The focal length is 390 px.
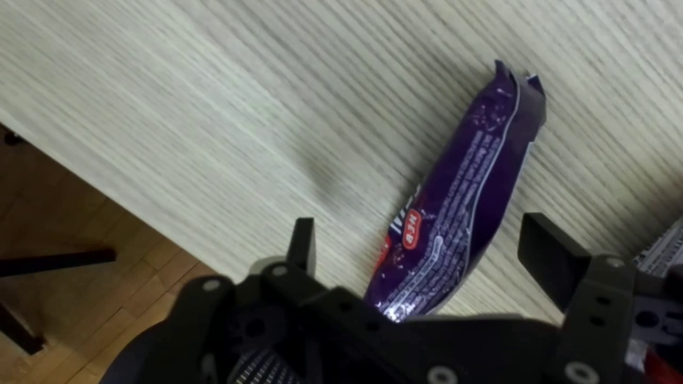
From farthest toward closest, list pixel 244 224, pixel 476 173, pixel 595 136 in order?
1. pixel 244 224
2. pixel 595 136
3. pixel 476 173

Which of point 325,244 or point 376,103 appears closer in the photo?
point 376,103

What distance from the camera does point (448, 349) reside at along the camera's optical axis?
0.086m

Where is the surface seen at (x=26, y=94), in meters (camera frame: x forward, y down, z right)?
(0.176, -0.044, -0.143)

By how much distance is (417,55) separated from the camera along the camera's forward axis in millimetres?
155

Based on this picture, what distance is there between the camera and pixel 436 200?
0.152 m

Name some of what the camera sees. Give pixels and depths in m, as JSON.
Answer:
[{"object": "pale wooden worktop", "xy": [214, 133], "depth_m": 0.176}, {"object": "purple wrapper", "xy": [459, 200], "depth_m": 0.146}]

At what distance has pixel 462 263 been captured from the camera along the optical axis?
0.151m

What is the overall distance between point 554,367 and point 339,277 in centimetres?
13.5

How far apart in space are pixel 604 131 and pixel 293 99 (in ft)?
0.426

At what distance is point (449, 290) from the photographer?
0.512 feet

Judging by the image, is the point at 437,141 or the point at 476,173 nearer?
the point at 476,173

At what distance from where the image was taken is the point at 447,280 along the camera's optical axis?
15.5cm

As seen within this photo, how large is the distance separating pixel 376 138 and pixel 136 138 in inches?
4.34

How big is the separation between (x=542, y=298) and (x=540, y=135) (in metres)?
0.085

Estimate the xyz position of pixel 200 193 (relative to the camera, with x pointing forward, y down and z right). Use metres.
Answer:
(0.189, 0.001, -0.070)

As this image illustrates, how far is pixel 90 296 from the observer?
44.74 inches

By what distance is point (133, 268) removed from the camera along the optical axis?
1.078 m
